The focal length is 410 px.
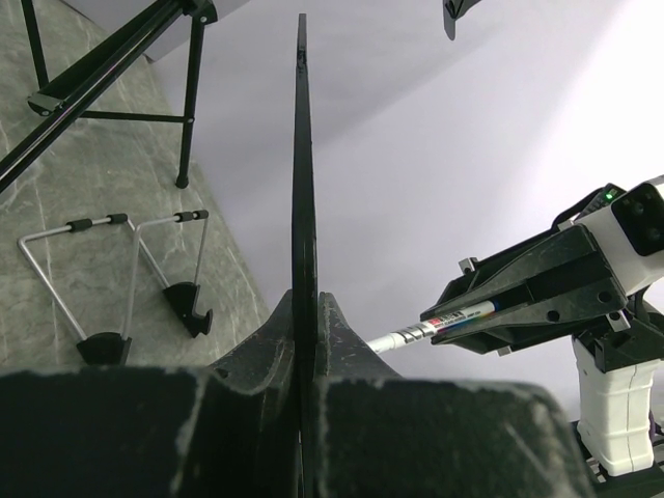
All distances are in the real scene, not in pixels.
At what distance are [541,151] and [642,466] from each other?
49.0 centimetres

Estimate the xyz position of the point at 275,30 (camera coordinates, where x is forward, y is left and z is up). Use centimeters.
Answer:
(75.3, 10.3, 41.3)

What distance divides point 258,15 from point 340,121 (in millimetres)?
255

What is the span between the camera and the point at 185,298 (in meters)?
0.494

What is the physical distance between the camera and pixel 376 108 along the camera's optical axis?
2.429 feet

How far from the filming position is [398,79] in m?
0.730

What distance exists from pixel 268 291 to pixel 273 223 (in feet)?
0.431

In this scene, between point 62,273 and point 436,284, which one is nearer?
point 62,273

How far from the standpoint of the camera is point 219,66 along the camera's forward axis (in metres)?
0.774

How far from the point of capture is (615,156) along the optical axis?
692 millimetres

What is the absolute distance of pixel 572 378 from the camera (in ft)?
2.423

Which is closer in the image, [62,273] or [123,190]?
[62,273]

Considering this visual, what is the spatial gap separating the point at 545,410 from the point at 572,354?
83.6cm

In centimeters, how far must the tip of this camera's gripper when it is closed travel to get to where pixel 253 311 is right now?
57.5

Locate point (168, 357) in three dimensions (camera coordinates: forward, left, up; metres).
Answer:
(0.448, 0.180, -0.117)

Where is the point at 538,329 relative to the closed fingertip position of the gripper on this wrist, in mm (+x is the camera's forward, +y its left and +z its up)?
(134, -152, -37)

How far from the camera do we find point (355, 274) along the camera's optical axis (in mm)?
774

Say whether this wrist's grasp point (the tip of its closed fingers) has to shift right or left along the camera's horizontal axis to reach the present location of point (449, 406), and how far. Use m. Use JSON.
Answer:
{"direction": "right", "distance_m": 0.016}

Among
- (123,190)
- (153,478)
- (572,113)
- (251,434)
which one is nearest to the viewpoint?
(153,478)

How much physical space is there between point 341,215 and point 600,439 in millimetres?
508

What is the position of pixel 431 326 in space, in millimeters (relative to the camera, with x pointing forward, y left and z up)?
(252, -62, -46)

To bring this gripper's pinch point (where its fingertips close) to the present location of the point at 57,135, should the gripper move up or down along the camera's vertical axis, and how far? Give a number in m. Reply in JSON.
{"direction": "up", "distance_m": 0.102}

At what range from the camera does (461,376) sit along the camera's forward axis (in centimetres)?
76.5

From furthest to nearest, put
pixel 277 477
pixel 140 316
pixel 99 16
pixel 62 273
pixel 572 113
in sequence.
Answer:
pixel 572 113 → pixel 99 16 → pixel 140 316 → pixel 62 273 → pixel 277 477

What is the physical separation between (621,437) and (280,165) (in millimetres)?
645

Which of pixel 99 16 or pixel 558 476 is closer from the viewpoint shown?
pixel 558 476

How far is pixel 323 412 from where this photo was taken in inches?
1.32
